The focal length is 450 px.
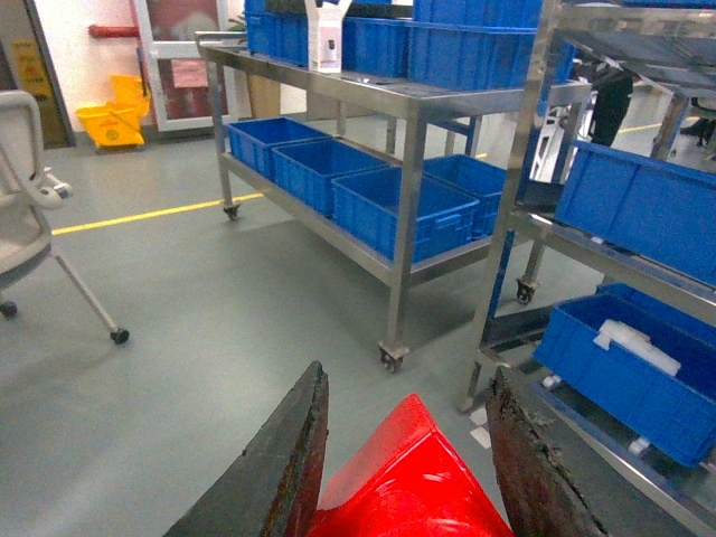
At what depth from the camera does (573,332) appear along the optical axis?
1.14 meters

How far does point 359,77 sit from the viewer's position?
1.43 m

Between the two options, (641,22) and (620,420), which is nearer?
(641,22)

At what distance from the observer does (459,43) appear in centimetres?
127.5

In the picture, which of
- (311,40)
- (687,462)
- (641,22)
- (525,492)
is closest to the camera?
(525,492)

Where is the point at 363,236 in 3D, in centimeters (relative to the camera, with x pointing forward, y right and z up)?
(152.6, -0.2, 14.7)

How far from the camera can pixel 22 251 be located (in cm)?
124.7

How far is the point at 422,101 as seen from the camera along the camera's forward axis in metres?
1.08

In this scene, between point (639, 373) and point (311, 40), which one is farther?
point (311, 40)

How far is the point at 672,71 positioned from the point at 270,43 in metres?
1.50

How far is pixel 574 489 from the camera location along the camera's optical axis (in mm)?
66

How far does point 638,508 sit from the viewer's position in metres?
0.06

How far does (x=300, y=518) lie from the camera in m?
0.08

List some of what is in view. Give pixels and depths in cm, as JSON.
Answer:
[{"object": "shelf", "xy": [536, 99], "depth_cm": 91.8}, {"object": "red block", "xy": [408, 481], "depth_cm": 8.4}]

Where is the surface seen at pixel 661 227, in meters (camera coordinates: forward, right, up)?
(0.857, 0.573, 0.101)

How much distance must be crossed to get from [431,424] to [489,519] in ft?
0.07

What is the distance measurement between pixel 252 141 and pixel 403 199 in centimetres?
109.2

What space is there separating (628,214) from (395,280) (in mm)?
647
